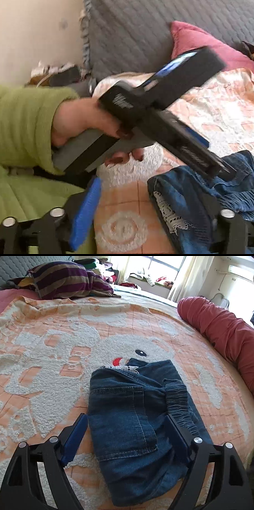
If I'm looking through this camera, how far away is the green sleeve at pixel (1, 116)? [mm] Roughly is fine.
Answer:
191
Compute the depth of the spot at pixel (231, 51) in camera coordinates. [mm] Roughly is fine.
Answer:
638
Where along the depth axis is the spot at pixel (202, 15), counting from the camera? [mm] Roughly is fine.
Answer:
681
